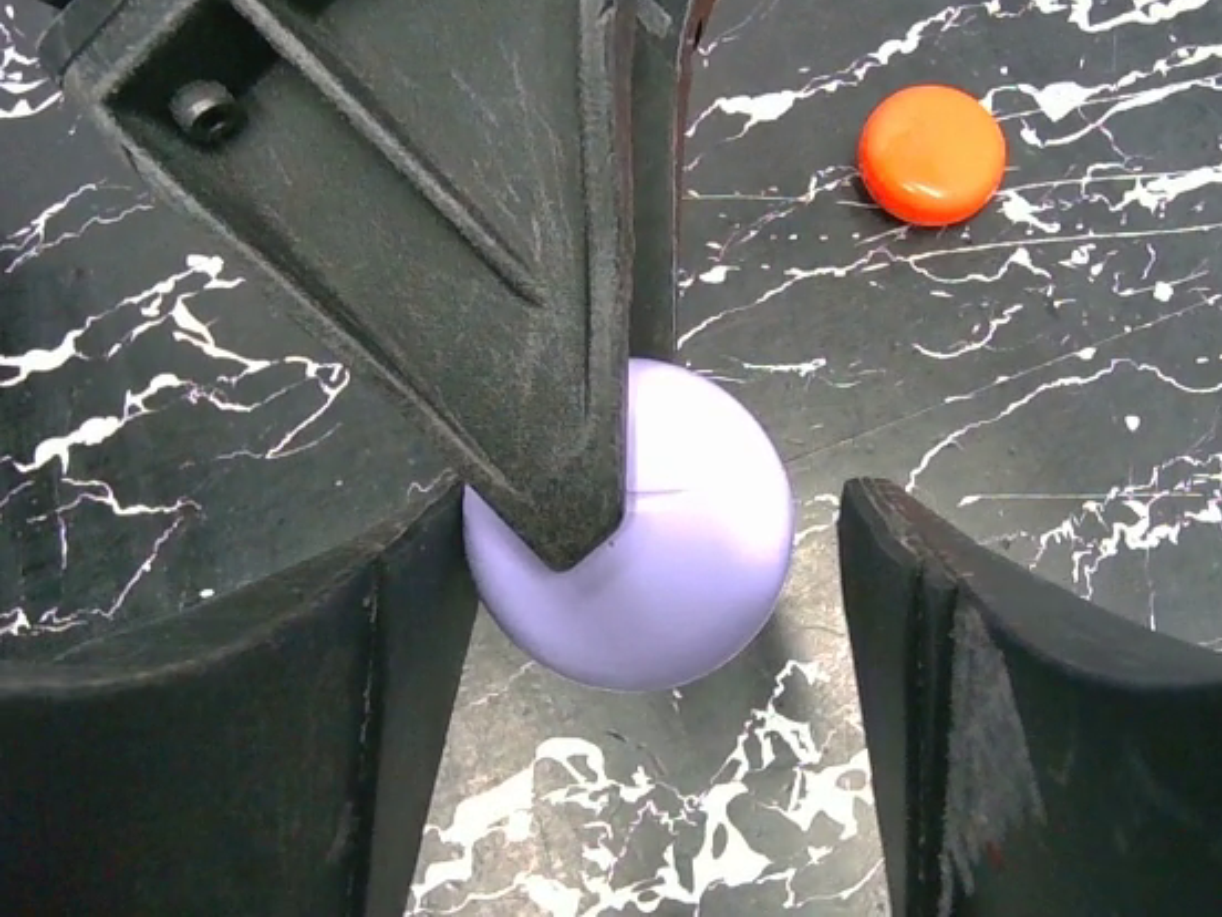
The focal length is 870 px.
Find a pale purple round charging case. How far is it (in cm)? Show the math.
Position in the image: (676, 594)
Edges: (515, 641), (769, 441)
Span in the image = √((769 - 515)² + (641 - 441)²) = 323 px
Actual span ≈ 4.7 cm
Distance = focal length · actual span / span in the image = 870 · 4.7 / 323 = 12.7 cm
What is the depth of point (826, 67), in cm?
32.2
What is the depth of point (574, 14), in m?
0.106
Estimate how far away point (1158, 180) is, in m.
0.307
